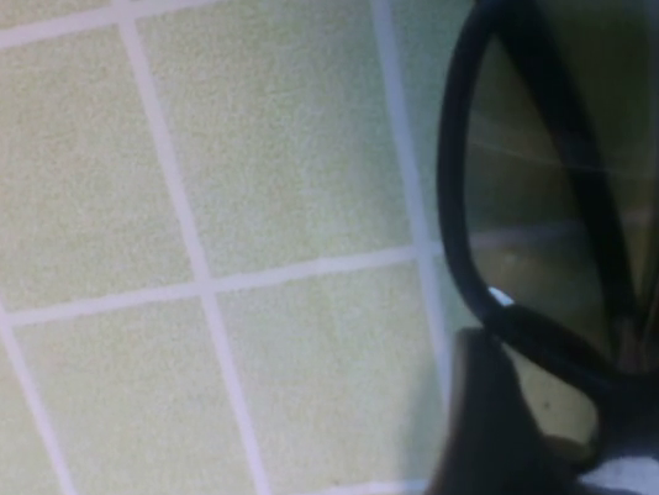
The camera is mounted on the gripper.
**Please tell me the depth of the spot at pixel <220, 121> as seen from the camera. Tell me briefly.**
Roughly 0.129 meters from the viewpoint.

**Along the viewing direction, how far away is the spot at pixel <505, 357>? Tell me briefly.**
Approximately 0.097 meters.

**Need depth of the spot at pixel <59, 454> from the camera. Tell me briefly.**
0.155 meters from the camera.

**What's the range from the camera to the spot at pixel <592, 179>? Answer in a sentence.**
The depth is 0.126 meters.

**Say the depth of the spot at pixel <544, 9>. Tell me briefly.**
0.118 meters from the camera.

**From this vantage point, how far off is the spot at pixel <422, 420>? Tell me briefly.**
Roughly 0.144 meters from the viewpoint.

**Can you tell how far the spot at pixel <636, 424> is from the camera? Tell me briefly.**
Around 0.137 meters.

